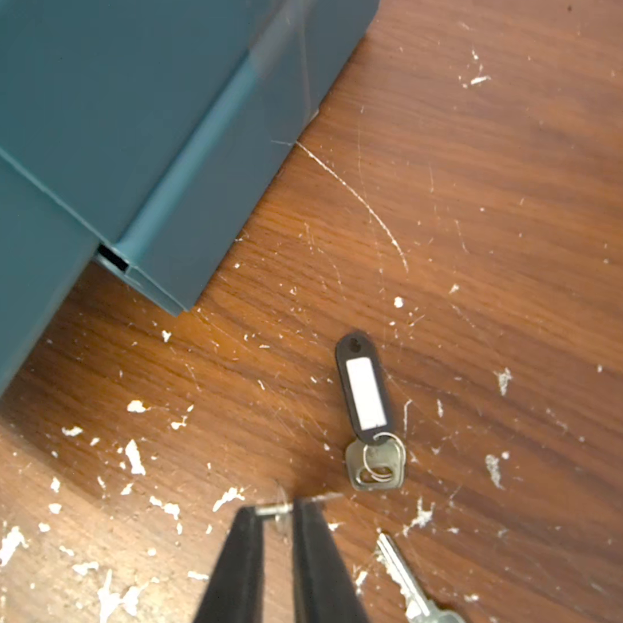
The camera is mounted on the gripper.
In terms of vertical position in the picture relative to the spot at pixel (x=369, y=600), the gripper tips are further up.
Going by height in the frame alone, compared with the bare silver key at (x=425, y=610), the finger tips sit higher.
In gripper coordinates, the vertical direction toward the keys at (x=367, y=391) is down.
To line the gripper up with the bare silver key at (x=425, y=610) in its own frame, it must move 0.09 m down.
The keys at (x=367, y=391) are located 0.10 m from the end effector's fingertips.
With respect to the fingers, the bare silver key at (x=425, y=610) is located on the right.
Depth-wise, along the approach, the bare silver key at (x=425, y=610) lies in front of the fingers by 0.03 m.
